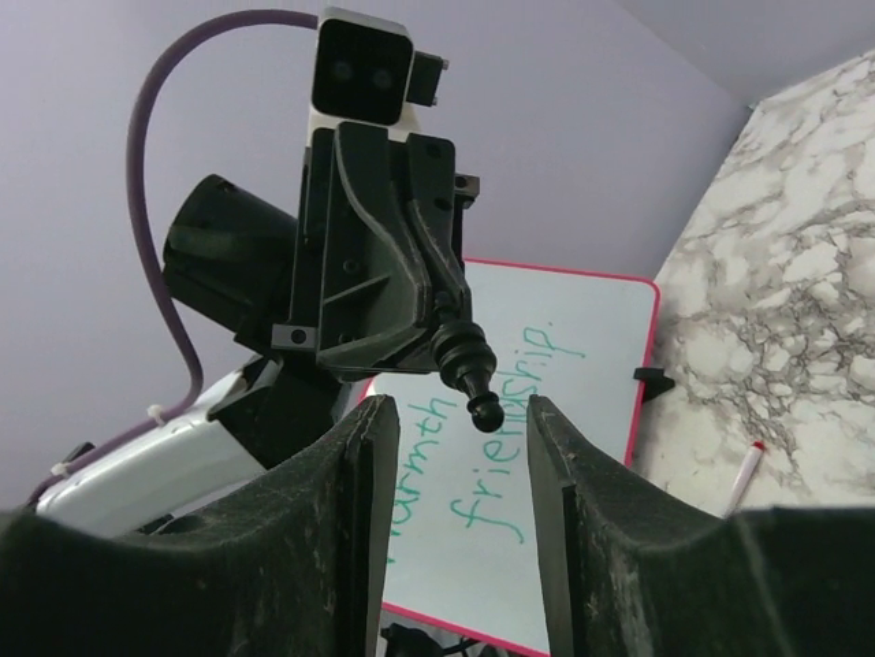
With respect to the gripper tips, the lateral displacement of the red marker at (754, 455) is 21 centimeters right.
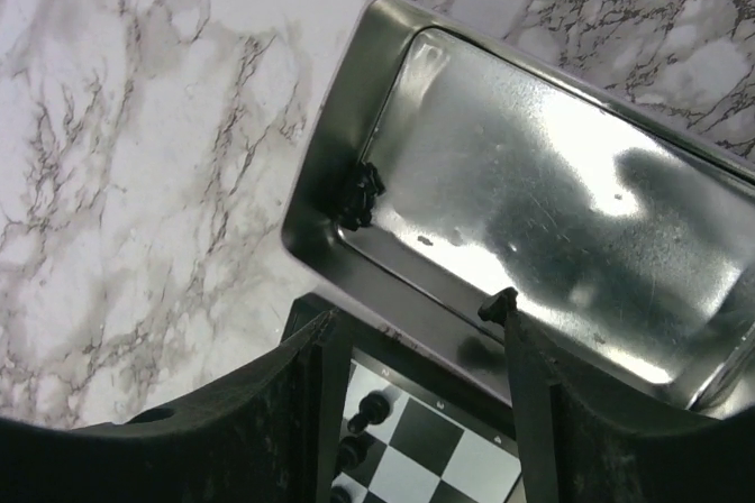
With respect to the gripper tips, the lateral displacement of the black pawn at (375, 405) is 3 centimeters left.
